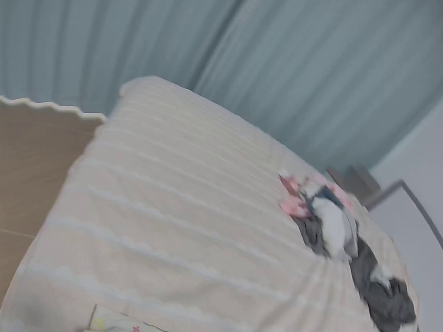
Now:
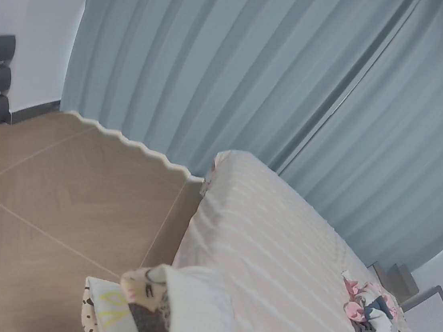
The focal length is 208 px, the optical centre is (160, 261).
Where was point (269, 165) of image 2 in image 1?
[183, 84]
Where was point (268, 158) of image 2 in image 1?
[182, 79]
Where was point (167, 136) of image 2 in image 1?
[74, 88]
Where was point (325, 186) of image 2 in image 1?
[252, 95]
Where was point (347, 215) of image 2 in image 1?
[287, 122]
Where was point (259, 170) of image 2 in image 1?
[163, 88]
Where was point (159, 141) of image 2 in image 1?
[67, 95]
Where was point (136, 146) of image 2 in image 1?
[46, 107]
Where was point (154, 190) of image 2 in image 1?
[68, 144]
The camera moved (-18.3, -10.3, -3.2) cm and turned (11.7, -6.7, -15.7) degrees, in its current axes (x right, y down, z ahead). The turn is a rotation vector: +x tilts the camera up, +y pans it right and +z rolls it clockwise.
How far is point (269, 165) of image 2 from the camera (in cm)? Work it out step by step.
Same point in image 1: (183, 84)
Lens distortion: too large to triangulate
Estimated depth ≈ 120.6 cm
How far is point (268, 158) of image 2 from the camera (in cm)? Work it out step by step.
Same point in image 1: (182, 79)
Lens distortion: too large to triangulate
Estimated depth ≈ 118.0 cm
